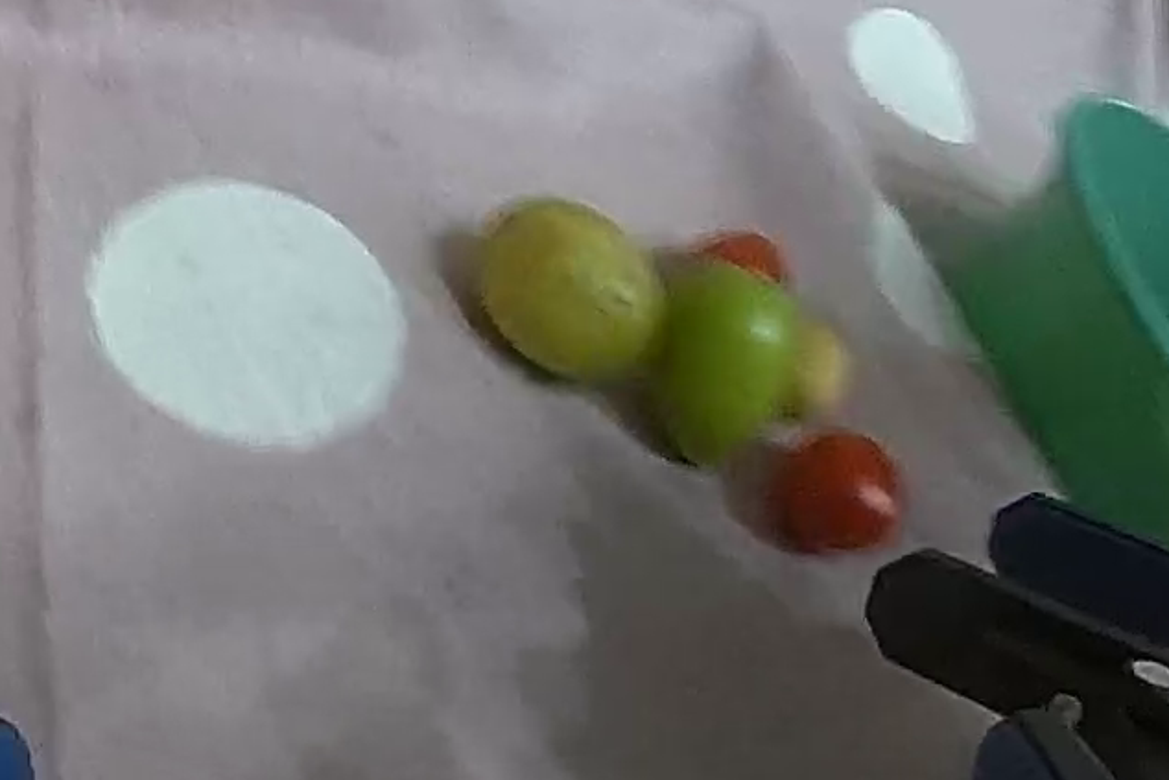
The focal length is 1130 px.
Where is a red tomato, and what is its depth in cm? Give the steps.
Location: (838, 487)
Edge pixels: (831, 431), (841, 553)
Span in the image = sqrt((841 - 831)^2 + (553 - 431)^2) = 122 px
Physical span: about 2.7 cm
Depth = focal length * physical span / span in the image = 1130 * 2.7 / 122 = 25.0 cm
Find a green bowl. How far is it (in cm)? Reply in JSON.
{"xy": [1134, 297], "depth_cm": 23.4}
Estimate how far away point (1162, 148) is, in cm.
34.6
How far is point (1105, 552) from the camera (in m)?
0.18
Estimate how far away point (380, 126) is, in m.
0.28
